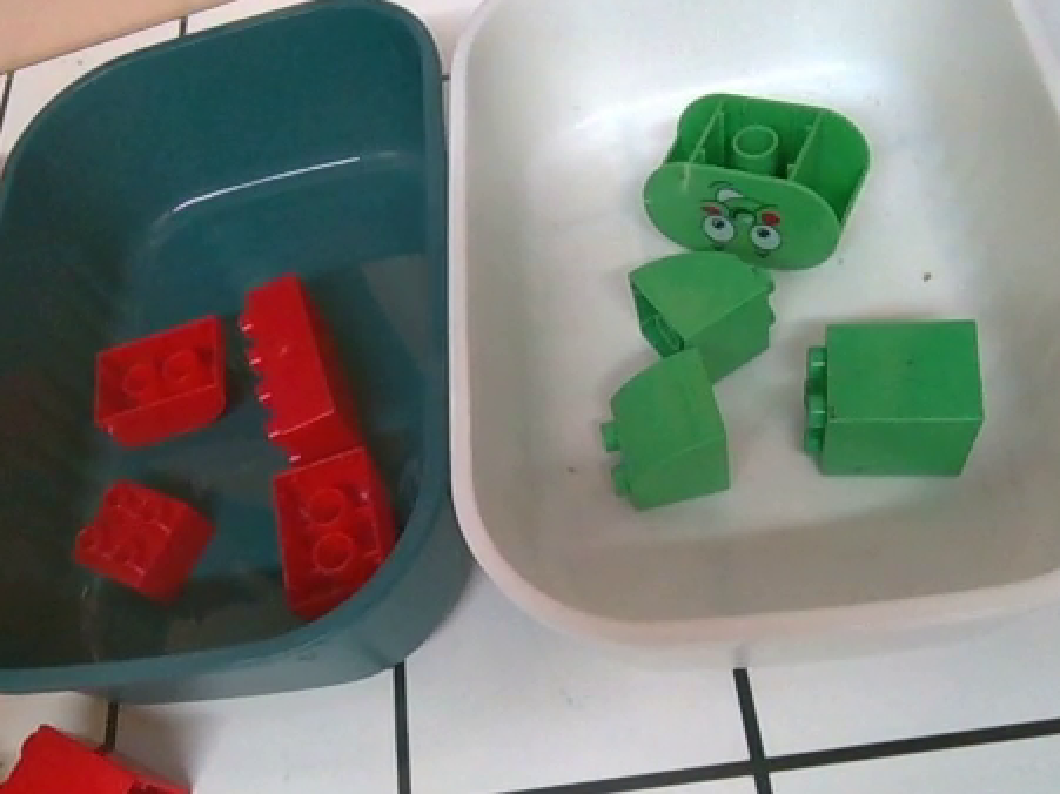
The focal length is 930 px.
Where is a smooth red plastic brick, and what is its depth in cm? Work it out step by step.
Position in the image: (163, 384)
Opposite edges: (146, 337), (176, 433)
Apparent size = √((176 - 146)² + (433 - 337)²) = 101 px
Actual size ≈ 3.8 cm
Distance = focal length · actual size / apparent size = 930 · 3.8 / 101 = 35.0 cm
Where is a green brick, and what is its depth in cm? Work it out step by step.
Position in the image: (894, 395)
Opposite edges: (894, 323), (894, 473)
Apparent size = 473 - 323 = 150 px
Actual size ≈ 4.2 cm
Distance = focal length · actual size / apparent size = 930 · 4.2 / 150 = 26.0 cm
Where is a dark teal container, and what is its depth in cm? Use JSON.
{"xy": [250, 151], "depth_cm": 37.1}
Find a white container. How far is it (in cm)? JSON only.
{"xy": [988, 221], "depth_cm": 27.5}
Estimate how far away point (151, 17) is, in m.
0.460
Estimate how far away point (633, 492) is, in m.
0.273
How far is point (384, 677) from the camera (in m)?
0.285
